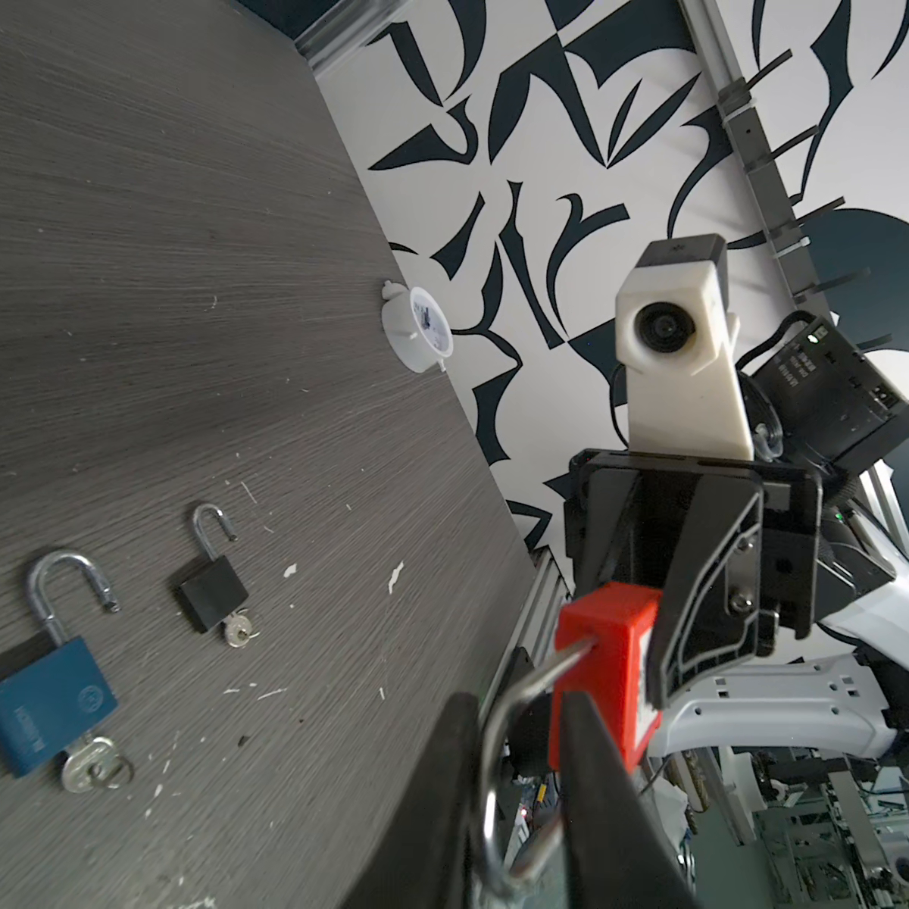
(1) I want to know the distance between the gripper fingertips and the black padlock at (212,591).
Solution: 25.6 centimetres
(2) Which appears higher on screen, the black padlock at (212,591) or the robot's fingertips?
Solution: the black padlock at (212,591)
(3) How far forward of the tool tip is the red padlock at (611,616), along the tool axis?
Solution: 3.3 centimetres
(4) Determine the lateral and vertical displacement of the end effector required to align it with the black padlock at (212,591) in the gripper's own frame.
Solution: 16.7 centimetres left, then 11.3 centimetres down
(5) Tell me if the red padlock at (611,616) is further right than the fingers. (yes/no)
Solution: yes
